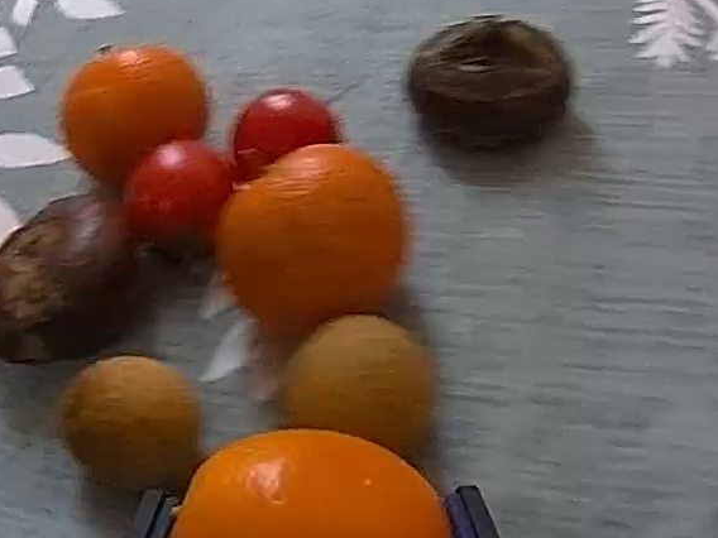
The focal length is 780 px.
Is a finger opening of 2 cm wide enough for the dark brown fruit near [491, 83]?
no
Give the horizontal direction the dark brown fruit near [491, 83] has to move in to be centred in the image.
left
